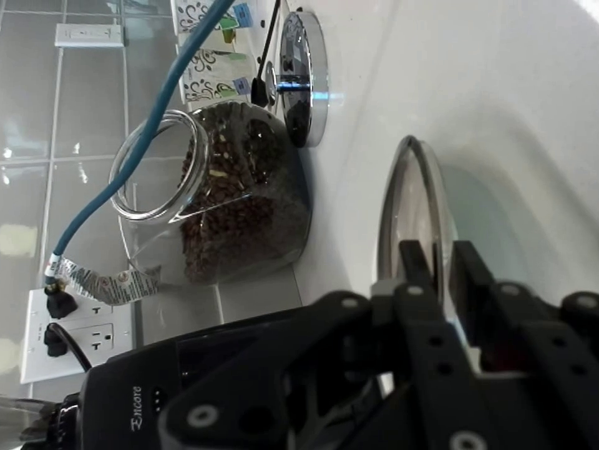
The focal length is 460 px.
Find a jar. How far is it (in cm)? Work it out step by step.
Pixel: (224, 230)
Edge pixels: (117, 211), (303, 175)
Span in the image = sqrt((303 - 117)**2 + (211 - 175)**2) = 189 px
Actual span ~ 19.4 cm
Depth = focal length * actual span / span in the image = 460 * 19.4 / 189 = 47.2 cm
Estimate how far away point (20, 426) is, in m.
0.338
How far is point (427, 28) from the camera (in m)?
0.247
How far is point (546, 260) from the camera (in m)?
0.184
